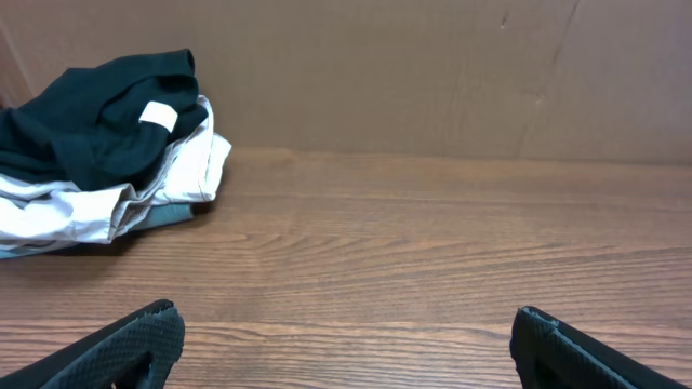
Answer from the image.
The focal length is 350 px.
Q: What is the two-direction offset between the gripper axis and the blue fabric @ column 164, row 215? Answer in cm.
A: 20.1cm left, 11.7cm down
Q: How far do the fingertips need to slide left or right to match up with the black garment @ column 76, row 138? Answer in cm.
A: 24.5cm left
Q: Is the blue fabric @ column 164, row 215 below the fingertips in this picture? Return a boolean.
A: False
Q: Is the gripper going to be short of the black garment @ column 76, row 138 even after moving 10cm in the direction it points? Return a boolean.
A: True
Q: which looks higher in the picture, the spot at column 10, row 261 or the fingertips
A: The spot at column 10, row 261
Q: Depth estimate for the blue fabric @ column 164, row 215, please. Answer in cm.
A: About 38.5cm
